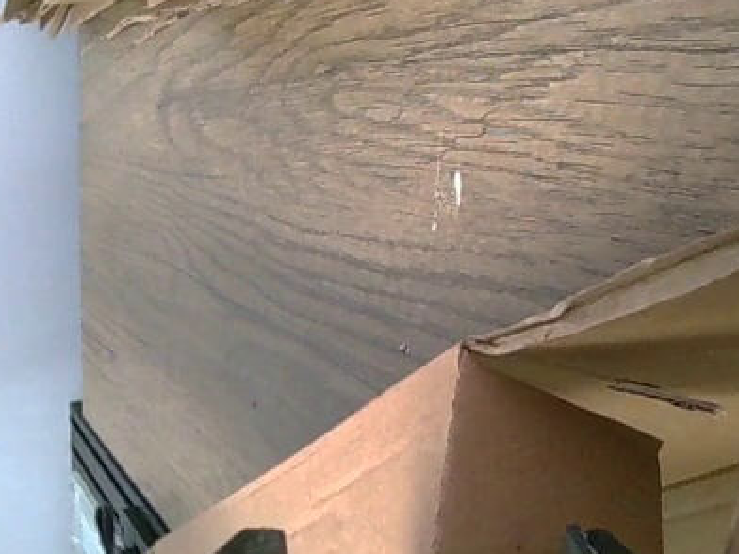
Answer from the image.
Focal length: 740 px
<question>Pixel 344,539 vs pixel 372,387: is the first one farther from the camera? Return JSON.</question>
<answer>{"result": false}</answer>
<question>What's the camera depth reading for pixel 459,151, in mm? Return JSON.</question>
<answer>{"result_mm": 241}</answer>
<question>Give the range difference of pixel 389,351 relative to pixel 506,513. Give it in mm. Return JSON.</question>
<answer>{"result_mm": 179}</answer>
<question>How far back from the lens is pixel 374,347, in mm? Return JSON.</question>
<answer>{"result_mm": 287}</answer>
